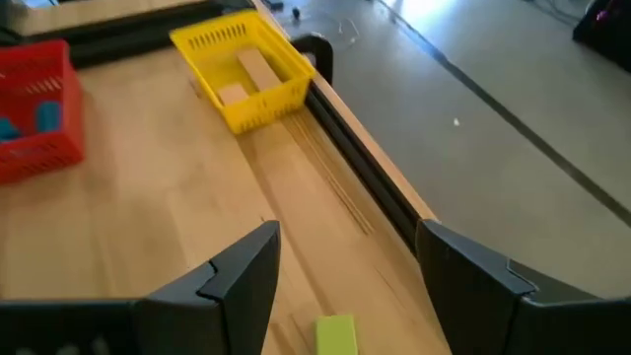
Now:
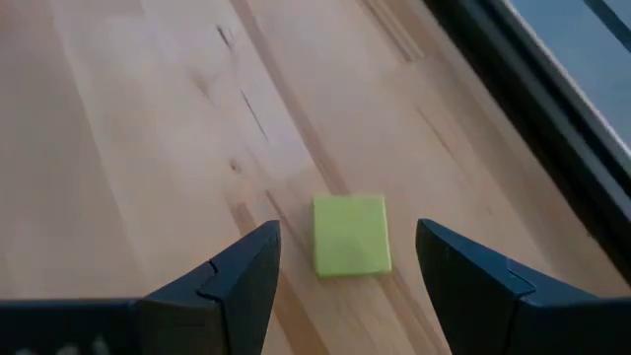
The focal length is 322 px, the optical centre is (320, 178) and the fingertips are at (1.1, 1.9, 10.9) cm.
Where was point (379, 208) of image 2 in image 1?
[350, 323]
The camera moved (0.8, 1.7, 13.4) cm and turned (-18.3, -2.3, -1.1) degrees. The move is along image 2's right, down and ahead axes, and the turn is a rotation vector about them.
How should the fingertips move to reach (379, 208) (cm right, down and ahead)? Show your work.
Match in image 1: (350, 323)
Lens distortion: small
With the camera's turn undone = (350, 323) rotated by (18.3, 2.3, 1.1) degrees = (358, 212)
Parallax in x = 358 - 379 = -21 px
Pixels from centre = 358 - 320 = 38 px
Depth = (focal length · move right - pixels from centre · move ahead) / parallax = (322 · 0.8 - 38 · 13.4) / (-21) = (257.6 - 509.2) / (-21) = -251.6 / (-21) = 12.0 cm
Right of the camera = (x - centre x) · depth / focal length = (379 - 320) · 12.0 / 322 = 2.2 cm
Down from the camera = (y - centre y) · depth / focal length = (208 - 178) · 12.0 / 322 = 1.1 cm
From the fingertips = (right, down, depth) - fingertips = (2.2, 1.1, 12.0) - (1.1, 1.9, 10.9) = (1.1, -0.8, 1.1) cm
Between the fingers? maybe
